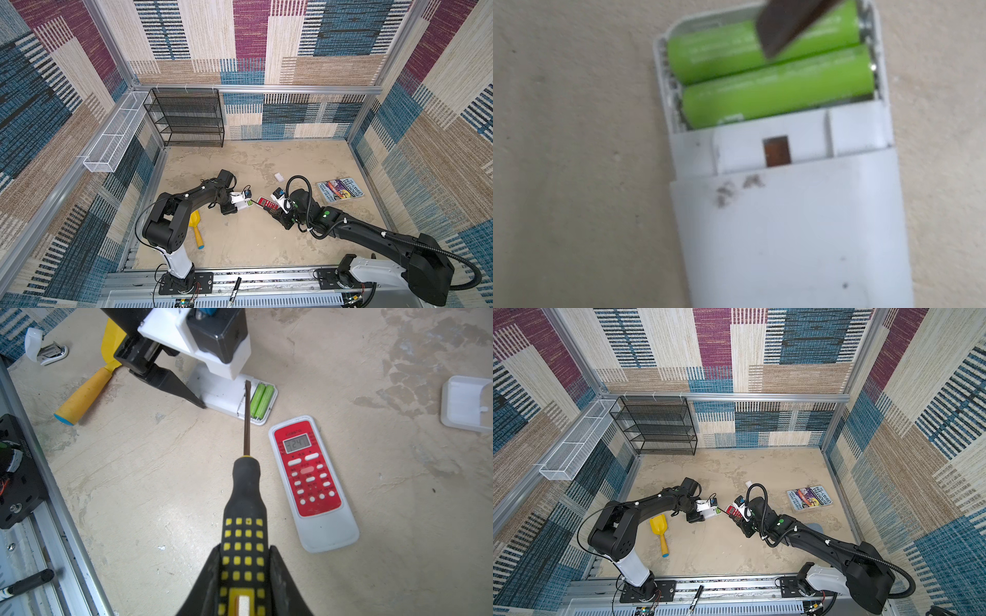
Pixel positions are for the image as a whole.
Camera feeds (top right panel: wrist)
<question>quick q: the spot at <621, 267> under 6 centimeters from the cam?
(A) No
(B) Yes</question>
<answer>A</answer>
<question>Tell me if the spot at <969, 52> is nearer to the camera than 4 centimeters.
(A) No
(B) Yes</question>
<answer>A</answer>
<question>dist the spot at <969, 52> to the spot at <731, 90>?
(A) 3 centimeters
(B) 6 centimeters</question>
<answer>B</answer>
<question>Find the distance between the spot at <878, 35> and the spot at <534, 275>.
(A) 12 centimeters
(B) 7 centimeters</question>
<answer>A</answer>
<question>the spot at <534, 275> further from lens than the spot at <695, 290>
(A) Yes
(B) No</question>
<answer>A</answer>
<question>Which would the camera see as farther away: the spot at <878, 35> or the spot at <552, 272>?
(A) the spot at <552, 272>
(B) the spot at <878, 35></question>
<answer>A</answer>
